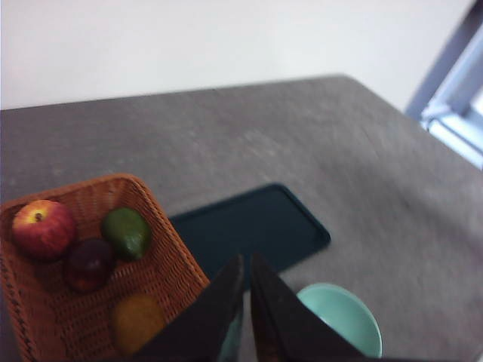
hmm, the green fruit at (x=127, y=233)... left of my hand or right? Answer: Horizontally, the green fruit at (x=127, y=233) is offset from the gripper to the left.
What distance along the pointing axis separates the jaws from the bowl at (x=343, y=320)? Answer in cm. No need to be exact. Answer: Depth-wise, along the approach, the bowl at (x=343, y=320) lies in front of the fingers by 27 cm.
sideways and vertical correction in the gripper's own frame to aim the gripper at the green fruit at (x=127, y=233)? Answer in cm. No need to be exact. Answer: The sideways and vertical offset from the gripper's axis to the green fruit at (x=127, y=233) is 16 cm left and 15 cm down.
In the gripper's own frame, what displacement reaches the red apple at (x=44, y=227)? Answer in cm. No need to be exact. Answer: The TCP reaches the red apple at (x=44, y=227) after a tool-frame translation of 24 cm left, 12 cm down and 26 cm forward.
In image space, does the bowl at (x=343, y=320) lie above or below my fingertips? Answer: In the picture, the bowl at (x=343, y=320) is below the fingertips.
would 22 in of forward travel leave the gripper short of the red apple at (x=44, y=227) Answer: nope
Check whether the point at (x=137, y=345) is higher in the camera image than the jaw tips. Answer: Nope.
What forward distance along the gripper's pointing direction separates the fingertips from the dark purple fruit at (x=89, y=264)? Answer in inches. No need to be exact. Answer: Along the tool axis, the dark purple fruit at (x=89, y=264) sits beyond the tool tip by 9 in.
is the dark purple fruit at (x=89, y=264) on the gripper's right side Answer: nope
